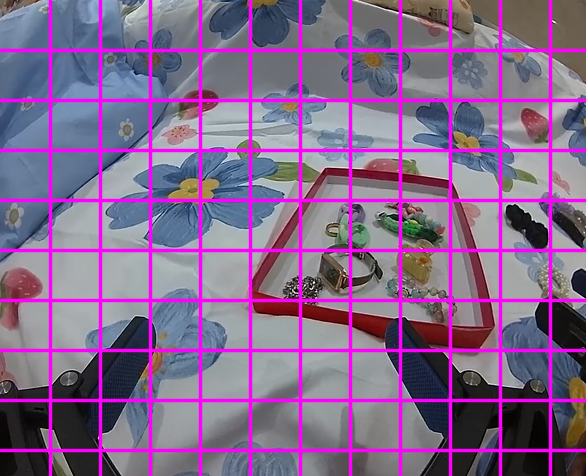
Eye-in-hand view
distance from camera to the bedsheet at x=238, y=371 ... 15.1 centimeters
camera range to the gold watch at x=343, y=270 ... 25.2 centimeters
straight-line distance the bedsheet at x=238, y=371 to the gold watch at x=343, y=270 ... 13.7 centimeters
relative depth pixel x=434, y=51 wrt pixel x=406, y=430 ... 37.5 centimeters
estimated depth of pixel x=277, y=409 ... 13.7 centimeters
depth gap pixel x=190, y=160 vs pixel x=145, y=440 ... 37.8 centimeters
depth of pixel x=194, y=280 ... 26.7 centimeters
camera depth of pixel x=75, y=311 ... 21.2 centimeters
